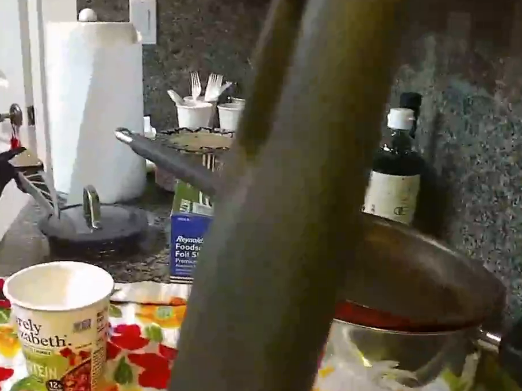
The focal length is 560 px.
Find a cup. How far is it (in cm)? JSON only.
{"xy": [72, 316], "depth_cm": 43.3}
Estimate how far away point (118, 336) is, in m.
0.552
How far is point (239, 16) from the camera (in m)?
1.417
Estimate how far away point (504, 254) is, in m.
0.605
